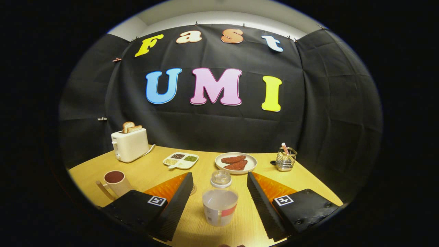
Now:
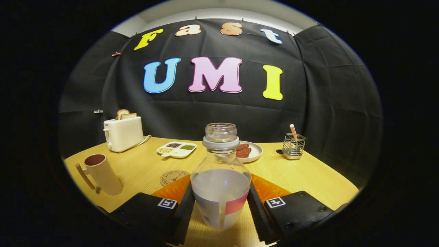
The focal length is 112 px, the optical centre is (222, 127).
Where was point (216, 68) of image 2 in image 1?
[216, 80]
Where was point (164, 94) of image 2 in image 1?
[167, 105]
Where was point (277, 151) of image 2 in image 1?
[271, 162]
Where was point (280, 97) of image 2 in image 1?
[278, 109]
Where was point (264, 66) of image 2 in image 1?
[263, 77]
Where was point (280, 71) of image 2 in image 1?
[280, 82]
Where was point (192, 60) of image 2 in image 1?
[193, 71]
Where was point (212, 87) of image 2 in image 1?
[213, 100]
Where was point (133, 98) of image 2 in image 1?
[137, 108]
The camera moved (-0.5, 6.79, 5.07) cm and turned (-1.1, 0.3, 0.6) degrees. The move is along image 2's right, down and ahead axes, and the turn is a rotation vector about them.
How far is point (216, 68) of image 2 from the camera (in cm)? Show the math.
In image 1: (216, 80)
Lens distortion: too large to triangulate
Depth by eye ≈ 64.7 cm
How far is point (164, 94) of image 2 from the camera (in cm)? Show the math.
In image 1: (167, 105)
Lens distortion: too large to triangulate
Depth by eye ≈ 66.1 cm
